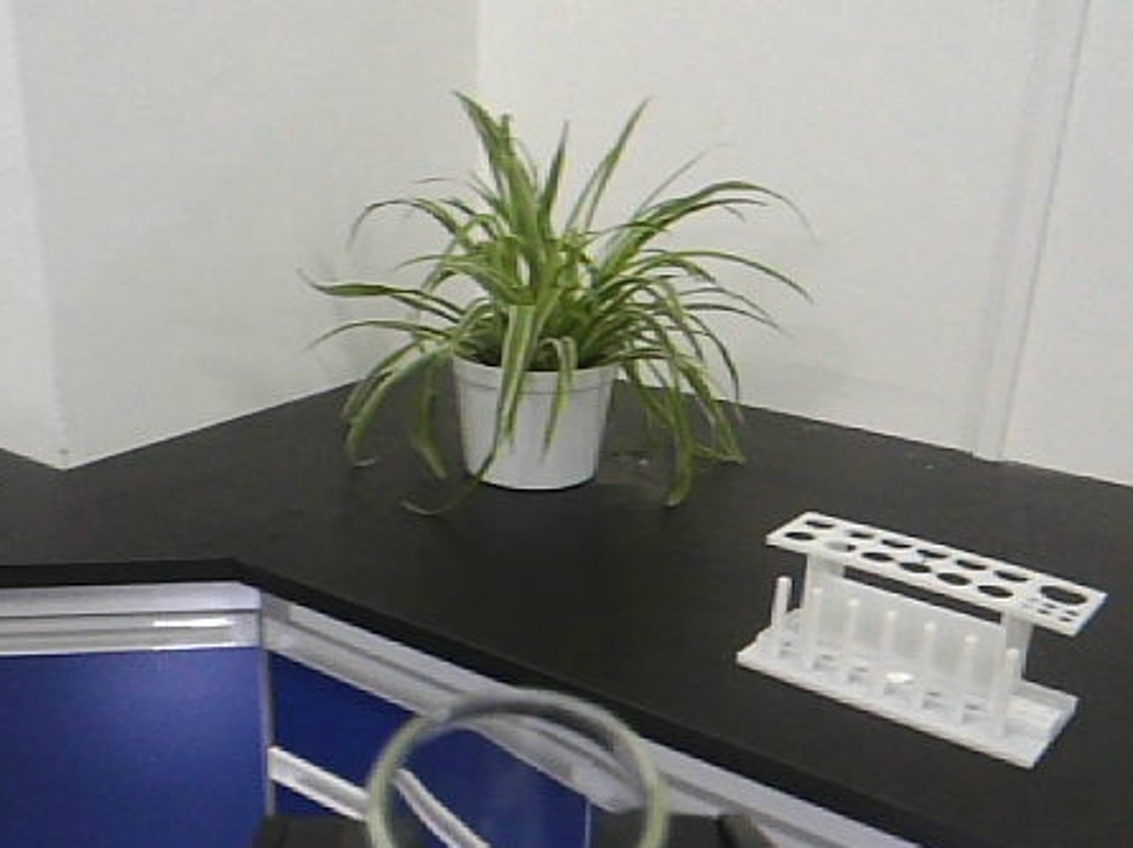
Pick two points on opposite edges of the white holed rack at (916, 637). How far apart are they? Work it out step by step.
Actual size ≈ 13.2 cm
Opposite edges: (892, 718), (944, 545)
Size in the image = √((944 - 892)² + (718 - 545)²) = 181 px
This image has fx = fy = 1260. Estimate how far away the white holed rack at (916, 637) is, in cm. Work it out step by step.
Distance from the camera = focal length · actual size / size in the image = 1260 · 13.2 / 181 = 91.9 cm
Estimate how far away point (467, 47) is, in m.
1.61
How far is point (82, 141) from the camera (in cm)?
119.8
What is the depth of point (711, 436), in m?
1.42
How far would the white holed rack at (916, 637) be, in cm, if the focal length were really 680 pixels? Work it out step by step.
Distance from the camera = focal length · actual size / size in the image = 680 · 13.2 / 181 = 49.6 cm
